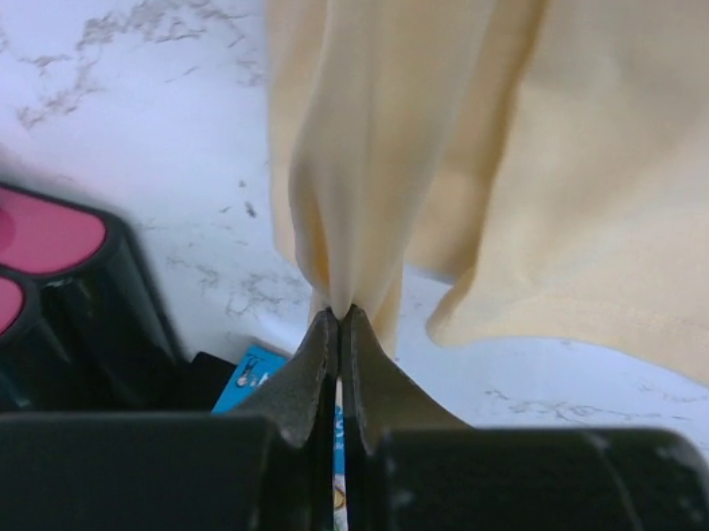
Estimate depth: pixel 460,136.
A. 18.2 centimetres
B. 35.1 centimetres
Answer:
A
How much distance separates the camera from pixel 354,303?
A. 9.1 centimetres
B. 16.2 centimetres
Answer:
B
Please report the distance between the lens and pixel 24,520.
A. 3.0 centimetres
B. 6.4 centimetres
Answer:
A
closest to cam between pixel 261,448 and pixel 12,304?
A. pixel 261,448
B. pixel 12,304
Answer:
A
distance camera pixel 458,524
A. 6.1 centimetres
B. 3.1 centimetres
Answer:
B
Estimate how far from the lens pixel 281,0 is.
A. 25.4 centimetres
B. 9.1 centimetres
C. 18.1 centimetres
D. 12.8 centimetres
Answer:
C
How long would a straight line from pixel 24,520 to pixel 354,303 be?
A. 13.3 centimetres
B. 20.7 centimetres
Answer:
A
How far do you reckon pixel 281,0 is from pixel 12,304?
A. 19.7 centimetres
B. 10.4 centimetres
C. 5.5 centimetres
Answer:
A
